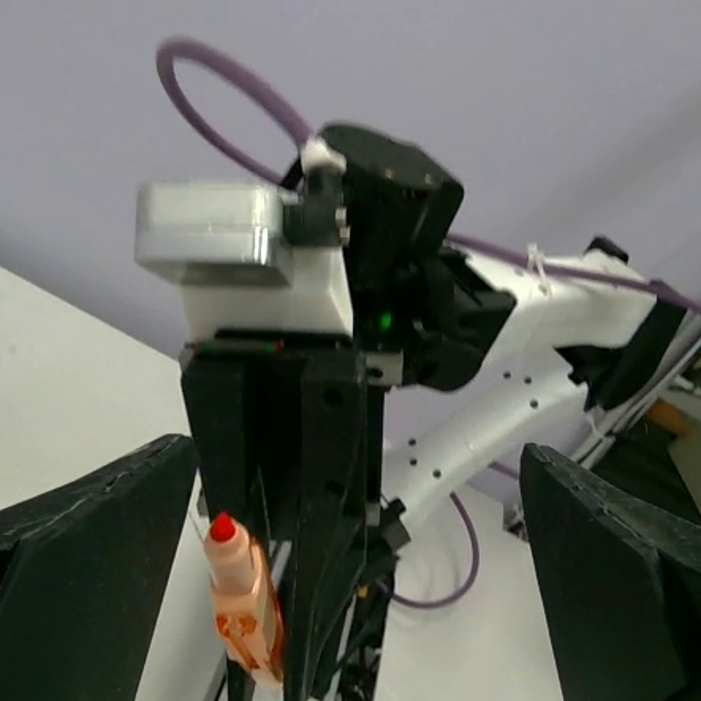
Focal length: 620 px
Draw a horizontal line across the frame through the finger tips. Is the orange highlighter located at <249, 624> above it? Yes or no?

No

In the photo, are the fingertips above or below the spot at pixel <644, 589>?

Above

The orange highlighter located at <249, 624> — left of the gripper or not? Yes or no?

Yes

